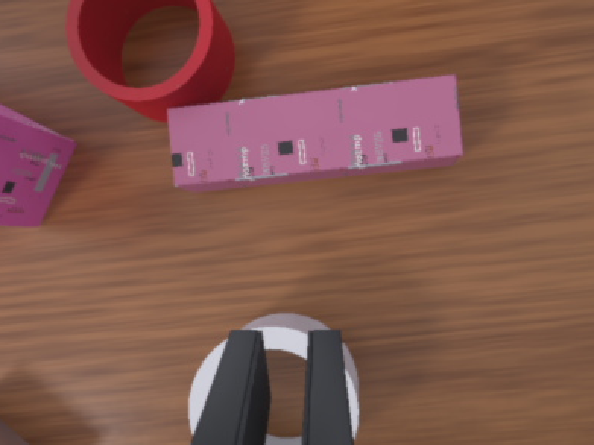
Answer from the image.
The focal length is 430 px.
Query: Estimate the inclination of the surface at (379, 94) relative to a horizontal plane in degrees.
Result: 0°
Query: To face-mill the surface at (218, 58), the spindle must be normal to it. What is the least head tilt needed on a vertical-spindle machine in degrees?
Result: 90°
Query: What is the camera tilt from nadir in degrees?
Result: 9°
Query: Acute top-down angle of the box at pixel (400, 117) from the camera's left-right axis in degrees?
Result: 5°
